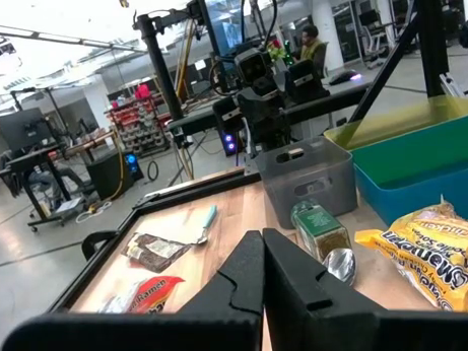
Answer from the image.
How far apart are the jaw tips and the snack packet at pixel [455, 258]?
About 24.0 centimeters.

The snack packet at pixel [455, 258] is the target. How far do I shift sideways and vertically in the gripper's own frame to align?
17.5 centimeters to the right, 9.2 centimeters down.

